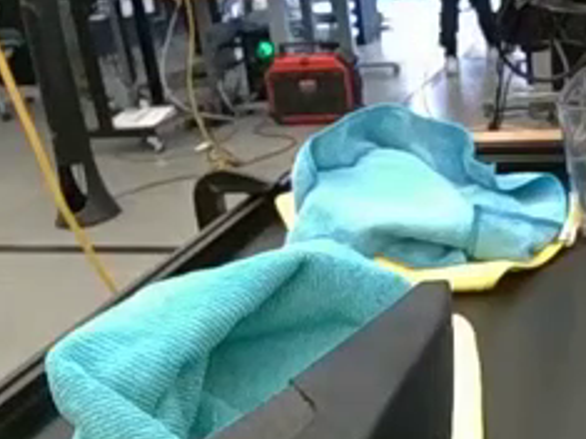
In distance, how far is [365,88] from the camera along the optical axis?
4.995m

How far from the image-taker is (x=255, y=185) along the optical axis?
0.761m

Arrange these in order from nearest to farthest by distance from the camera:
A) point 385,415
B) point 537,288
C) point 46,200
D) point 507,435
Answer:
point 385,415 → point 507,435 → point 537,288 → point 46,200

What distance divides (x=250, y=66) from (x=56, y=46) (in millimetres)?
1933

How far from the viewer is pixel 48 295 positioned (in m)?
3.000

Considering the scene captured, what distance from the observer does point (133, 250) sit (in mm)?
3290

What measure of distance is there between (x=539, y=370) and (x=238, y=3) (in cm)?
532.4

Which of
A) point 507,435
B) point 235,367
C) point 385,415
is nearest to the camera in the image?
point 385,415

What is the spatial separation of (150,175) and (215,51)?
137.0 cm

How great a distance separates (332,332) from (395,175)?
285 mm

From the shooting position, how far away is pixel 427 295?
10.0cm

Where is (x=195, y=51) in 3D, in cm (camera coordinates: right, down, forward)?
(-57.2, -104.7, 528.1)

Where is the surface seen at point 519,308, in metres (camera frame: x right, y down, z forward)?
(0.144, 0.057, 0.504)

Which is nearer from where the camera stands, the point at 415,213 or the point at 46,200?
the point at 415,213

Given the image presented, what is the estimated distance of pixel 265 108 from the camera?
5315 mm

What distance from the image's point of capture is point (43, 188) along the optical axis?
433.5 cm

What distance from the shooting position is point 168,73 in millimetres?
5403

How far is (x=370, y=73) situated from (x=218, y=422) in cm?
508.4

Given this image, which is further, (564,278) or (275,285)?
(564,278)

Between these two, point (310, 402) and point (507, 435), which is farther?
point (507, 435)

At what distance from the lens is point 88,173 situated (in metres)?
3.721

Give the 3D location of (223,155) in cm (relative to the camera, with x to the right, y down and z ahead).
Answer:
(-33.5, -33.1, 438.6)

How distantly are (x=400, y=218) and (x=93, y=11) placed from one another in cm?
465.7
